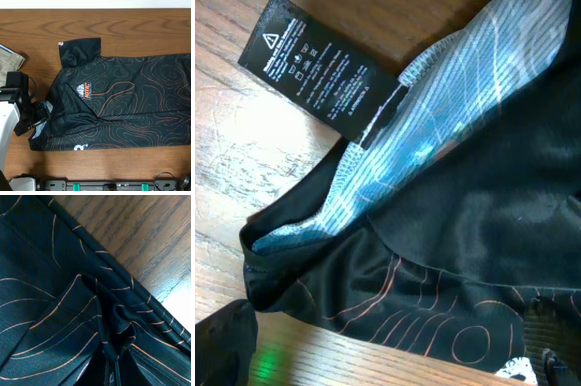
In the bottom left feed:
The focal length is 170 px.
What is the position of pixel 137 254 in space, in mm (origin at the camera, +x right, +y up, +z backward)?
(19, 17, -79)

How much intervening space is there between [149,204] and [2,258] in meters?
0.072

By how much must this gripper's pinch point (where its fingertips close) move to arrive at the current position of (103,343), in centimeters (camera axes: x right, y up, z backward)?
(-0.4, 0.8, 0.9)

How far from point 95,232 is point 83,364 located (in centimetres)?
7.4

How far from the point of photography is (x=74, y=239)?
7.9 centimetres

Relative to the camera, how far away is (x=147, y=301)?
8.4 centimetres

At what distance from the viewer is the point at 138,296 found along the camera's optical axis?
0.277ft

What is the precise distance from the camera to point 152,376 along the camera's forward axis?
0.098 m

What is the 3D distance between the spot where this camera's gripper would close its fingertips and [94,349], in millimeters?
9

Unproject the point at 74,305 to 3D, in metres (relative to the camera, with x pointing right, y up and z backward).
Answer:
(-0.011, -0.008, -0.090)

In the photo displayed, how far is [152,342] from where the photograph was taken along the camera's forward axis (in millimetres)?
91

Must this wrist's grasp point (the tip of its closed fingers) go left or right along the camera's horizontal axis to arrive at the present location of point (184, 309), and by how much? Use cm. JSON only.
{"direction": "right", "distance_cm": 3.8}

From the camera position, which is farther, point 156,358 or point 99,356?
point 156,358

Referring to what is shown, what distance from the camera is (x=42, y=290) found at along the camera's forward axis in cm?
9.0

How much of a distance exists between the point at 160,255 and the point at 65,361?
7.8 cm

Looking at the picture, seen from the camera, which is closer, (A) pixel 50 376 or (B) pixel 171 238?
(B) pixel 171 238

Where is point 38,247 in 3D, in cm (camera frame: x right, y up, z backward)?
(-2.6, 2.0, -8.3)

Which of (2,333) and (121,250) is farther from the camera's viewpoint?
(2,333)

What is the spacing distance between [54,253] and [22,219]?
0.066 feet

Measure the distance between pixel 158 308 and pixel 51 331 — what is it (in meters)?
0.059

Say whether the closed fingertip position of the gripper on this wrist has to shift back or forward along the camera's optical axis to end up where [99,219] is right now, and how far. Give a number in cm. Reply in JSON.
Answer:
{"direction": "back", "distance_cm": 1.9}

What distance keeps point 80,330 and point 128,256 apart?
0.046 metres

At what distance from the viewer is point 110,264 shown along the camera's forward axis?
0.081 meters

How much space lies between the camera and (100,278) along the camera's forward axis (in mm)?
84

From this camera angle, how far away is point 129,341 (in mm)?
90
